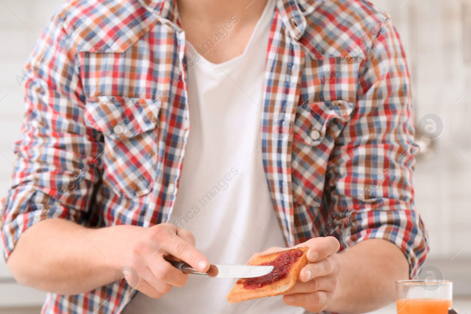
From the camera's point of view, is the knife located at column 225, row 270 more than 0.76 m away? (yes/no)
yes

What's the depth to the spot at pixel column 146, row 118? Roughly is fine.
1.4 m

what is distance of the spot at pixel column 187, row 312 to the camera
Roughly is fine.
1.4 m

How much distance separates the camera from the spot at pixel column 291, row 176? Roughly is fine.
1.4 m

